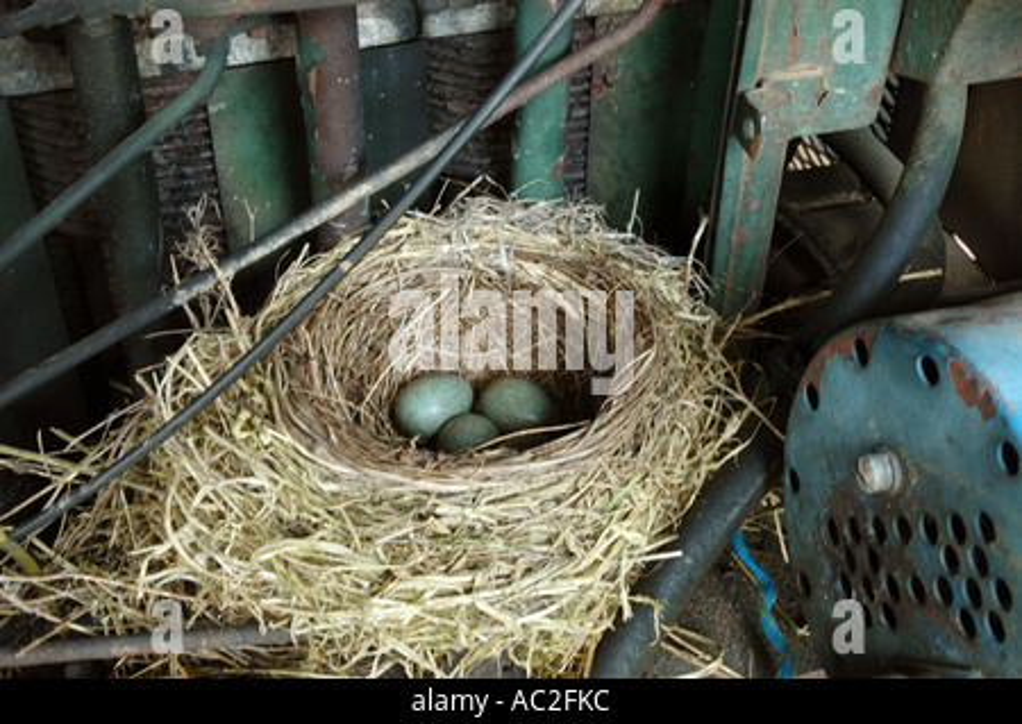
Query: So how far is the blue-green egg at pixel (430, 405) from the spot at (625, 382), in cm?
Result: 8.5 cm
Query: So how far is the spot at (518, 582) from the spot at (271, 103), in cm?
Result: 22.7 cm
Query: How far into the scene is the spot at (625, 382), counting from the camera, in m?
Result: 0.556 m
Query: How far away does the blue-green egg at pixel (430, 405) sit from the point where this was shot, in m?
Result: 0.602 m
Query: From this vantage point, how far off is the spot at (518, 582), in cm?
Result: 50.8 cm
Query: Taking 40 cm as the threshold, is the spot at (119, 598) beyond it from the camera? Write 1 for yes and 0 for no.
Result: 1
